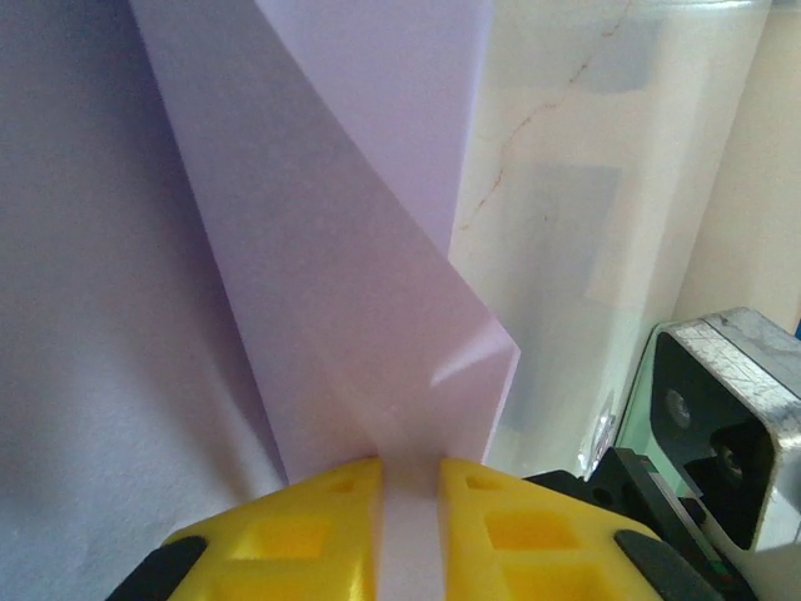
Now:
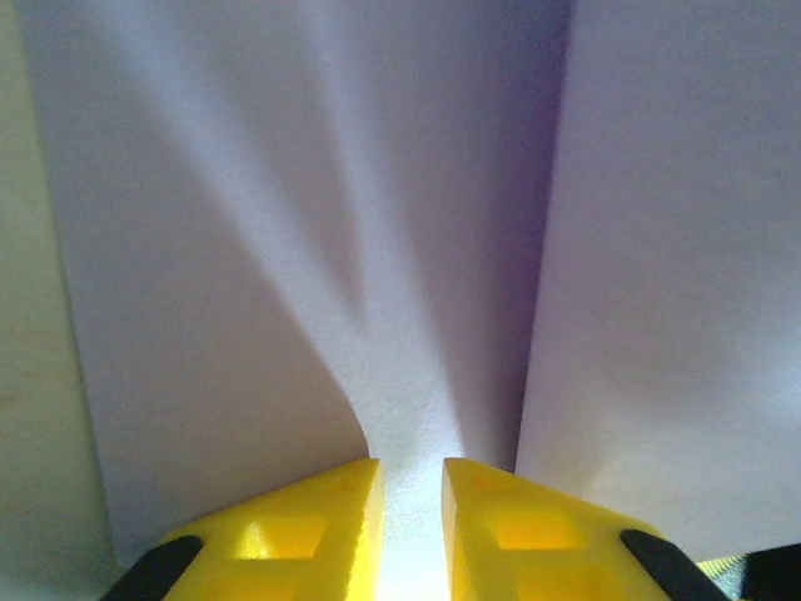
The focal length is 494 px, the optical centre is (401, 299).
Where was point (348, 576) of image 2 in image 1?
on the gripper
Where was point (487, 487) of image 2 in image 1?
on the gripper
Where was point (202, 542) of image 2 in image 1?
on the gripper
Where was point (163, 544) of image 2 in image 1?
on the gripper
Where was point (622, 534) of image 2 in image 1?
on the gripper
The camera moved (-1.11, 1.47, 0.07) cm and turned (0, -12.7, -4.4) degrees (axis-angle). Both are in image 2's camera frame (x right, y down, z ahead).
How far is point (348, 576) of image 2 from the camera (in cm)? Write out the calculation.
Match in image 1: it moves with the camera, so can't triangulate
Depth ≈ 5.6 cm
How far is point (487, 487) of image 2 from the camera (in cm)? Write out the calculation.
Match in image 1: it moves with the camera, so can't triangulate
Depth ≈ 7.7 cm
